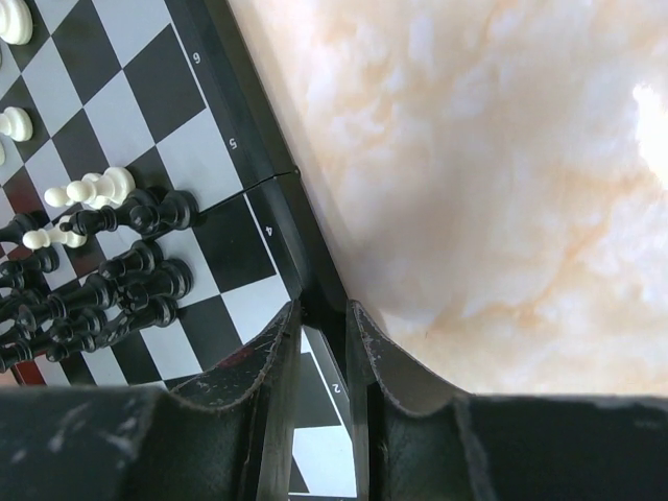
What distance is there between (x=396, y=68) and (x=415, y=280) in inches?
2.77

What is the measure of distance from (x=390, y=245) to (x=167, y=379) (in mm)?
139

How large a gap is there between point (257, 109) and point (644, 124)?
114mm

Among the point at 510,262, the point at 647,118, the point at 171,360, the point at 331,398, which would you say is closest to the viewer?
the point at 647,118

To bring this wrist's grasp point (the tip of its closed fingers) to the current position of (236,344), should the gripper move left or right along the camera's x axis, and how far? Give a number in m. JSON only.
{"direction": "left", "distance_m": 0.038}

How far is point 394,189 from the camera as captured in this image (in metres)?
0.139

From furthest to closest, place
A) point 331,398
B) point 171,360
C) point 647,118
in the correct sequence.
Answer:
1. point 171,360
2. point 331,398
3. point 647,118

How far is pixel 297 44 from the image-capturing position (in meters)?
0.141

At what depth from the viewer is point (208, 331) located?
0.182 m

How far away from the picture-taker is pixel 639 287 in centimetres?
11.3

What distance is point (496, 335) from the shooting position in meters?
0.136

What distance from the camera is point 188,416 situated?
0.040 metres

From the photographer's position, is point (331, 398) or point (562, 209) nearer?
point (562, 209)

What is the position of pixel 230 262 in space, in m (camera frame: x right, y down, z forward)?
(-0.041, 0.003, 0.163)

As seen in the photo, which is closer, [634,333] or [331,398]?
[634,333]

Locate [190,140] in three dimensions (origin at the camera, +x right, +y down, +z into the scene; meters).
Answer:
(-0.055, -0.043, 0.156)

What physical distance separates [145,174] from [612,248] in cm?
17.3

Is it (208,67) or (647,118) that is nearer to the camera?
(647,118)

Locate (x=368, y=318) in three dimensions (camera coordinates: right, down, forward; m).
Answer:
(0.011, 0.020, 0.123)

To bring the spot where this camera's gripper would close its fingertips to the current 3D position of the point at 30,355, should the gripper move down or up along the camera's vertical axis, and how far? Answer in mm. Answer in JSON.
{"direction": "down", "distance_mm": 33}

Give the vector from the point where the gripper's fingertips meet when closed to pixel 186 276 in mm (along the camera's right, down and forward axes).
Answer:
(-60, -11, 27)

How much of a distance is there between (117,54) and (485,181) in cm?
14.9

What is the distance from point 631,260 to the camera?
0.368 feet

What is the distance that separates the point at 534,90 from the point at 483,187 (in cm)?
3.0

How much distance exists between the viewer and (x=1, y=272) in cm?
22.7

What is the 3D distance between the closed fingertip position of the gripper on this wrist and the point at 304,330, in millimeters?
12

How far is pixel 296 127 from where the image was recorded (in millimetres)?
150
